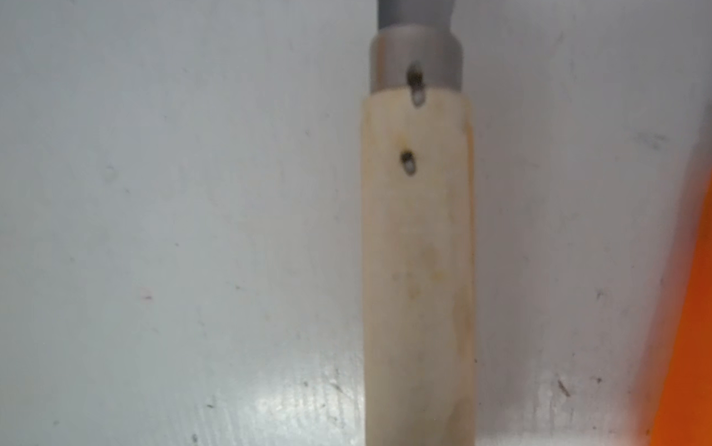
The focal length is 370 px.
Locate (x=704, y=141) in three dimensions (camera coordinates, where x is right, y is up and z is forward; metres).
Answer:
(0.080, 0.017, 0.083)

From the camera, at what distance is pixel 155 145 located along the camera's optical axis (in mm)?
103

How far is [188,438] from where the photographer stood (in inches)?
4.48

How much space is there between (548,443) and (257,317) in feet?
0.287

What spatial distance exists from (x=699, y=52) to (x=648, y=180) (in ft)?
0.087

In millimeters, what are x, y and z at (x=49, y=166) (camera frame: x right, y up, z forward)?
(-82, 13, 109)

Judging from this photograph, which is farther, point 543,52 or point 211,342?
point 211,342

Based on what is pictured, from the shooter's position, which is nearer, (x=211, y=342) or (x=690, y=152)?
(x=690, y=152)

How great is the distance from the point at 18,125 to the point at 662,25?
0.158m

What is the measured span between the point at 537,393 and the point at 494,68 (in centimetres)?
7.7

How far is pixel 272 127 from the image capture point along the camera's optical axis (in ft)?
0.322

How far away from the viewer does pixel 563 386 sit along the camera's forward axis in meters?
0.092

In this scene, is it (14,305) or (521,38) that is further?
(14,305)

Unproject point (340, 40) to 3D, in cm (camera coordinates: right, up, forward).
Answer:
(-0.3, 3.9, 9.3)

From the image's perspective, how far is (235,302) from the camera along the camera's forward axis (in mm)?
106

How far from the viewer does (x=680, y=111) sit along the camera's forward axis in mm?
83

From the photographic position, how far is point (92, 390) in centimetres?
11.6

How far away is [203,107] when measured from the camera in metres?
0.100

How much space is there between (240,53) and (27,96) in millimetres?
58

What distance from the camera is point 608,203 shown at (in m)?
0.087

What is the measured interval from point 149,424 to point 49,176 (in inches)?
2.84
